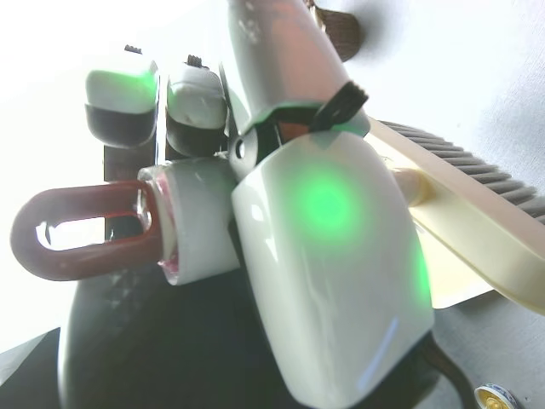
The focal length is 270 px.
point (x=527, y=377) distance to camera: 25.7 centimeters
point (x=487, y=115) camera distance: 21.1 centimeters
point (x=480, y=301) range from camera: 27.4 centimeters
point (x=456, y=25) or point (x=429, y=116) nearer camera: point (x=456, y=25)
